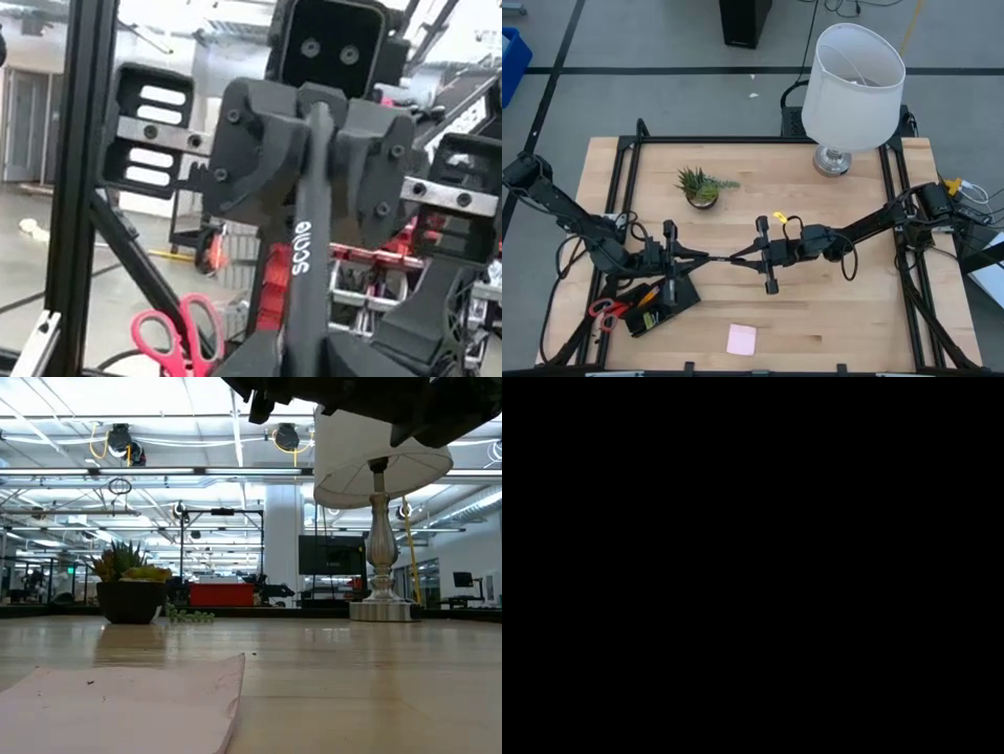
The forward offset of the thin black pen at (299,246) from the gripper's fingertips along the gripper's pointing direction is 2.1 centimeters.
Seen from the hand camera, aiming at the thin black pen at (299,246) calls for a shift up.
